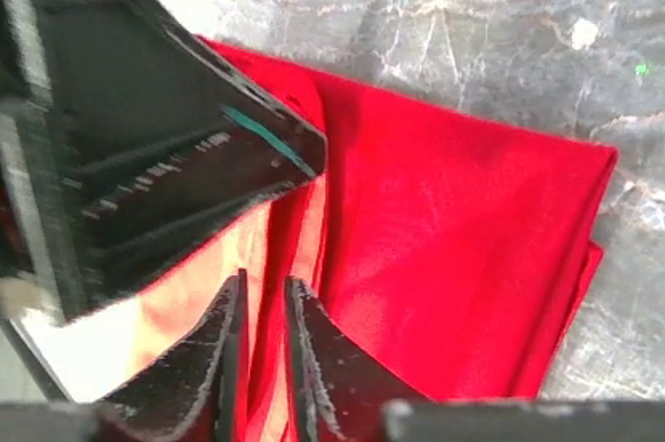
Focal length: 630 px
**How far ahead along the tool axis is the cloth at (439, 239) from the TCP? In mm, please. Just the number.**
26

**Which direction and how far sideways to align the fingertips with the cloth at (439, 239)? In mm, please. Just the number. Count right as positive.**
+49

